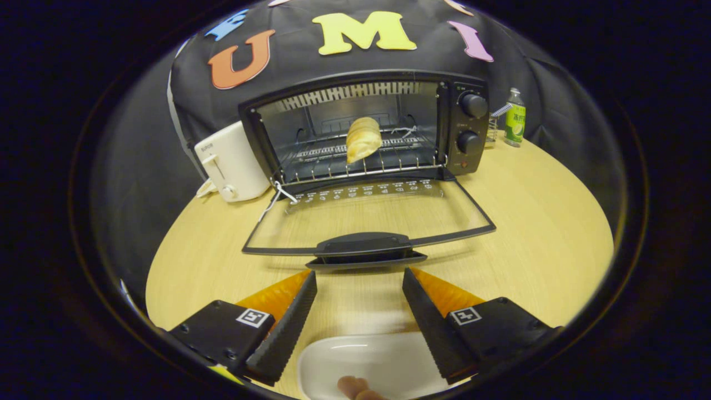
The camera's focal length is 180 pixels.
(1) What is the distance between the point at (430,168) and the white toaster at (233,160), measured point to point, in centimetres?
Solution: They're about 32.2 centimetres apart.
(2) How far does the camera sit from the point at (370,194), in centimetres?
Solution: Looks like 27.8 centimetres.
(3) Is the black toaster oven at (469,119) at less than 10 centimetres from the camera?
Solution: Nope
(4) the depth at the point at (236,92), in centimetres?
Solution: About 41.5 centimetres.
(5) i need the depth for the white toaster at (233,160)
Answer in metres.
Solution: It's roughly 0.242 metres from the lens.
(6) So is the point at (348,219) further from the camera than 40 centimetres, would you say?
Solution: Nope
